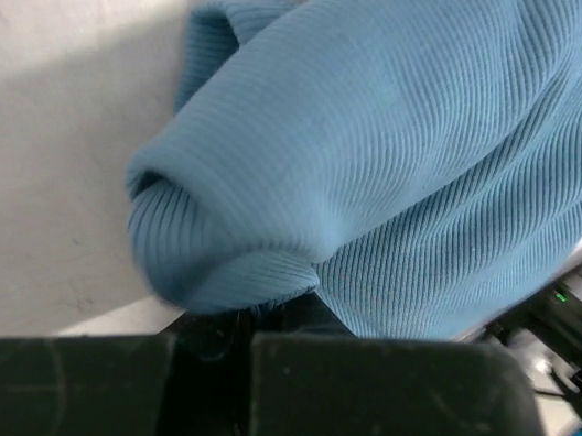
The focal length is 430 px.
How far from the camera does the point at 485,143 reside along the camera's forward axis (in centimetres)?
12.6

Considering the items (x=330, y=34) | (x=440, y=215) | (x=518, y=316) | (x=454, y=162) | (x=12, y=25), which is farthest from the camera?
(x=518, y=316)

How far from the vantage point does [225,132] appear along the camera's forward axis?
0.09 meters

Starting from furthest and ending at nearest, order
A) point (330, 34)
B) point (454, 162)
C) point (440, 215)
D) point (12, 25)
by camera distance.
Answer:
1. point (440, 215)
2. point (454, 162)
3. point (330, 34)
4. point (12, 25)

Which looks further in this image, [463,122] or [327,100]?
[463,122]

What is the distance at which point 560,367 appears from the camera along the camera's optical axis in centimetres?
45.6

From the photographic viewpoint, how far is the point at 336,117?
0.10m

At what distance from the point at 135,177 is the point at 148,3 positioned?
0.04 m

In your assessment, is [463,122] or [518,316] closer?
[463,122]

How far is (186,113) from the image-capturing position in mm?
95

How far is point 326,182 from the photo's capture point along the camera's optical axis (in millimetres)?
101

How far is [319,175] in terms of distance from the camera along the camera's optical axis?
0.10m

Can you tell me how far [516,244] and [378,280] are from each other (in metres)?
0.06

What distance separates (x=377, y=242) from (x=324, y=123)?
0.07 m

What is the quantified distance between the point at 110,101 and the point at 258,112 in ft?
0.11

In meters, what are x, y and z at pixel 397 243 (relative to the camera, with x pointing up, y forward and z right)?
(-0.009, 0.154, 0.038)

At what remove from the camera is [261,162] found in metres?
0.09

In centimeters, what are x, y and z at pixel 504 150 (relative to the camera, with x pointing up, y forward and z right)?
(2.3, 14.5, 7.2)

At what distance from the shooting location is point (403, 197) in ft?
0.41

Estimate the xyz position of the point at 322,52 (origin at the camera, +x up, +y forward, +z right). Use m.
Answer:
(0.036, 0.094, 0.007)

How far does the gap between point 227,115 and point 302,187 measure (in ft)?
0.07

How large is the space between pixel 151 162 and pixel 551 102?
0.409 feet

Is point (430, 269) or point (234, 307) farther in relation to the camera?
point (430, 269)
